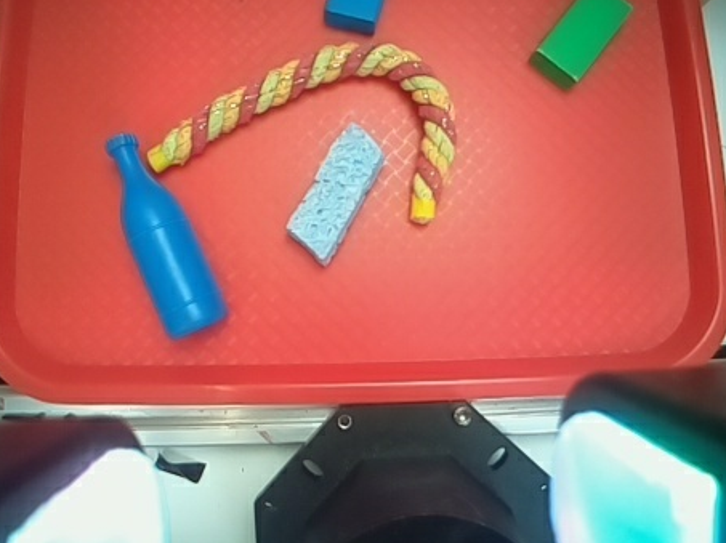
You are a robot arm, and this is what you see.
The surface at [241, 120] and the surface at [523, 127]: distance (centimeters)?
About 15.8 cm
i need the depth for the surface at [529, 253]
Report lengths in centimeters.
About 29.2 cm
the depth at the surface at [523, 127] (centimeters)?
About 29.6 cm
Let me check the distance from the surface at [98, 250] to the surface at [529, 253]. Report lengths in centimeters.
About 23.6 cm
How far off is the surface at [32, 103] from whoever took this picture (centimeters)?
About 28.5 cm
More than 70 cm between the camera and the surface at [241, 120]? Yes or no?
No
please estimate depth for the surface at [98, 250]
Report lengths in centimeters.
About 28.3 cm
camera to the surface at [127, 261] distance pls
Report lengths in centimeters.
About 28.3 cm
